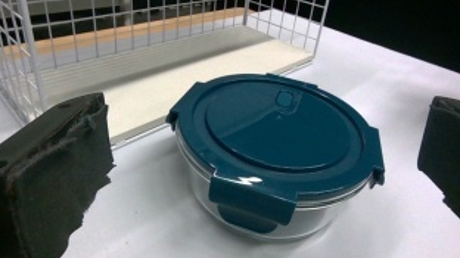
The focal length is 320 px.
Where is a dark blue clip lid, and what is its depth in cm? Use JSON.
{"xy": [273, 130], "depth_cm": 22.9}
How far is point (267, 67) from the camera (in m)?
0.456
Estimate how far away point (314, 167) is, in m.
0.201
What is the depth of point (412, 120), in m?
0.401
